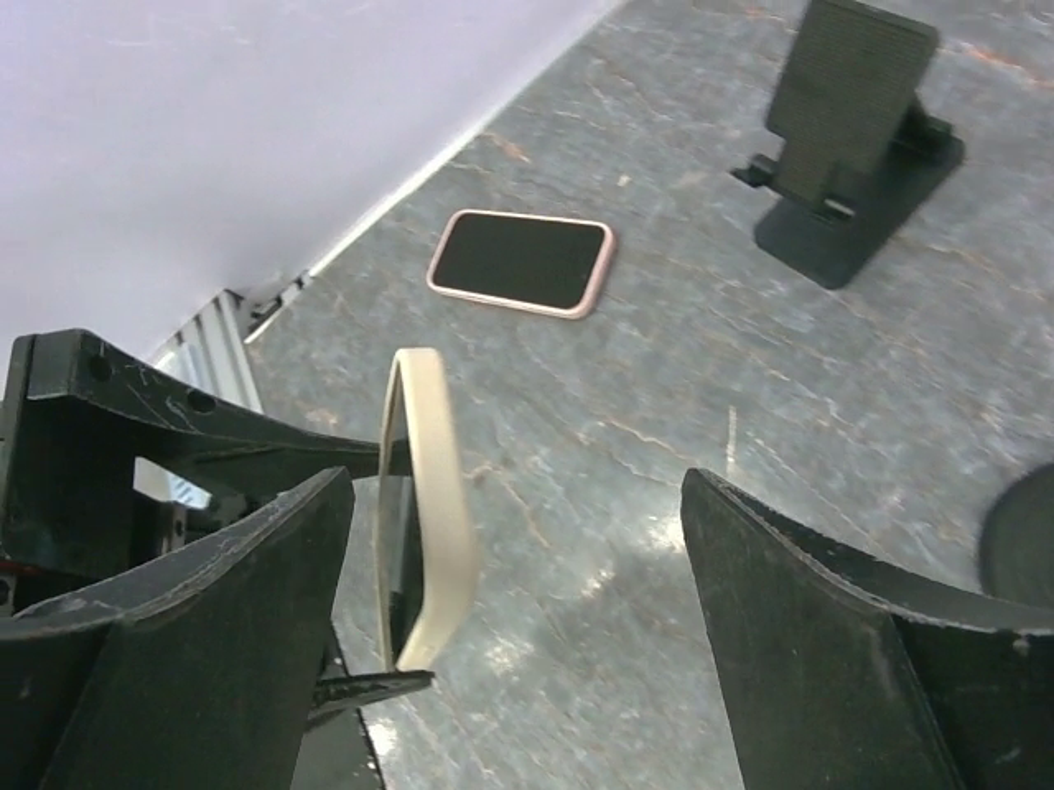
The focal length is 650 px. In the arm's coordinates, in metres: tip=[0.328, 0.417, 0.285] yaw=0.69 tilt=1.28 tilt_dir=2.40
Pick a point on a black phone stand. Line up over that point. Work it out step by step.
Black phone stand: pixel (865, 157)
Going straight down, the gripper lands at: (717, 584)
Error right in the image ≈ 0.112 m
Error up in the image ≈ 0.189 m
Image right, in the arm's axes = (cos(yaw), sin(yaw)) = (cos(0.69), sin(0.69)) = (0.771, 0.637)
Image up, in the arm's axes = (-sin(yaw), cos(yaw)) = (-0.637, 0.771)
Move = error right × image right + error up × image up = 0.112 × (0.771, 0.637) + 0.189 × (-0.637, 0.771) = (-0.034, 0.217) m
Goal = tip + move = (0.328, 0.417) + (-0.034, 0.217) = (0.294, 0.634) m
Distance to move = √((-0.034)² + 0.217²) = 0.220 m
Lined up to begin with (within 0.02 m)? 0.220 ≥ 0.02, so no
